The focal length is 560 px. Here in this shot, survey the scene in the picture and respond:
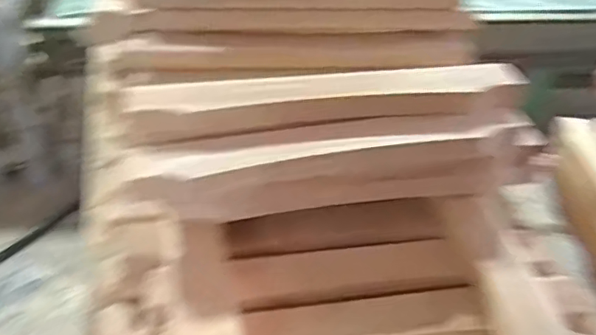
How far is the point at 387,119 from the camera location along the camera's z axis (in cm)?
69.3

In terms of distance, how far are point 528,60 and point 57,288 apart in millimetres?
1810

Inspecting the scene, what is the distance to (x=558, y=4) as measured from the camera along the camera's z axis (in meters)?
2.00

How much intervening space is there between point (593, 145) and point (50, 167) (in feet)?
5.96

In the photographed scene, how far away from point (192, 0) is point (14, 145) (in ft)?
4.75

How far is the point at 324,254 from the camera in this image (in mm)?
689

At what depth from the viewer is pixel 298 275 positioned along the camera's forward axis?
65.8 centimetres

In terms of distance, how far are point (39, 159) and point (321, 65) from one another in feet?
4.95

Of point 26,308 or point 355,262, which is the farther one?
point 26,308

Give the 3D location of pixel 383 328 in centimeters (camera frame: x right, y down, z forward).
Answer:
(9.6, 18.3, 63.1)

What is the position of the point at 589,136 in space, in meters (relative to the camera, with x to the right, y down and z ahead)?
(0.593, -0.061, 1.171)

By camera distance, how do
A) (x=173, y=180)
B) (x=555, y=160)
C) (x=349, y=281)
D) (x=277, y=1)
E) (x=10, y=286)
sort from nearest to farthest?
(x=173, y=180) < (x=349, y=281) < (x=277, y=1) < (x=555, y=160) < (x=10, y=286)

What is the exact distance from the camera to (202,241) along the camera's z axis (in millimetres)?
644

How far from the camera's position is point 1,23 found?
1.83m

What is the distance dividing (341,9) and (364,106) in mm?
220

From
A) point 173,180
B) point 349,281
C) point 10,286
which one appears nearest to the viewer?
point 173,180

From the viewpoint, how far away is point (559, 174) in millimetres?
1194

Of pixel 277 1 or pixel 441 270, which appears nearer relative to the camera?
pixel 441 270

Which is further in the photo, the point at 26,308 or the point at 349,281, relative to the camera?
the point at 26,308

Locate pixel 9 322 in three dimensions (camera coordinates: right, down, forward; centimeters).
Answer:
(-90.1, 48.4, 169.1)

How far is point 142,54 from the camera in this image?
0.82 meters

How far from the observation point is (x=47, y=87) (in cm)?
213.3

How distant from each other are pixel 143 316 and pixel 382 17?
1.770 feet
